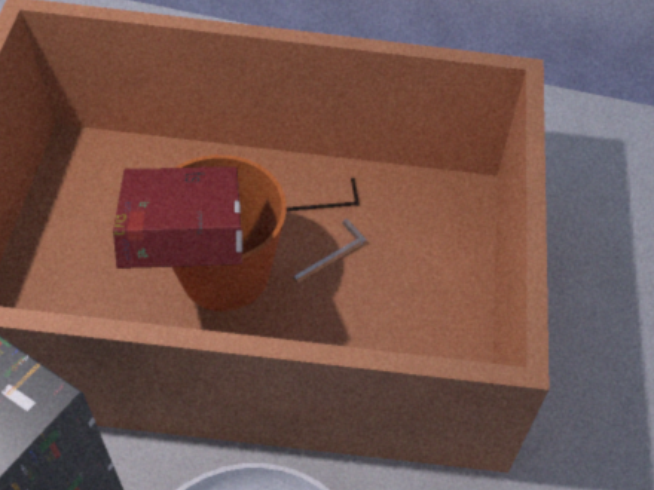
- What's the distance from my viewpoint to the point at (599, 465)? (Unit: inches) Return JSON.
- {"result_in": 23.6}
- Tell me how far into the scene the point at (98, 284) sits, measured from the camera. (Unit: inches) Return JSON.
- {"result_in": 26.3}
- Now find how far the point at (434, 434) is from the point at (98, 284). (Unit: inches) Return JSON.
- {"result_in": 10.5}
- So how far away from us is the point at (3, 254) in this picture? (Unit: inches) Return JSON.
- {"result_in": 26.8}
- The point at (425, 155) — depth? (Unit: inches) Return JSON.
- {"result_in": 28.7}
